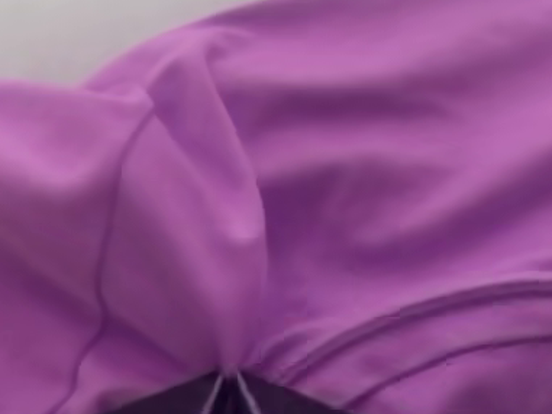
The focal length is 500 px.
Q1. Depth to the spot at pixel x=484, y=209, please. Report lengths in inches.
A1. 5.7 in

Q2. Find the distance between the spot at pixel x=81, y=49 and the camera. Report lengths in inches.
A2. 7.0 in

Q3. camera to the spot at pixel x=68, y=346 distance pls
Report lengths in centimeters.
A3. 12.5 cm

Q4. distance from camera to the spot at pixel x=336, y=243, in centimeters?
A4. 14.3 cm

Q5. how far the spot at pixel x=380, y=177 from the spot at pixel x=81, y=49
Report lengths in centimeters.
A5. 12.2 cm

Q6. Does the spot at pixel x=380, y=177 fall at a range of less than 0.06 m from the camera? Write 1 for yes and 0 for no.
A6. 0

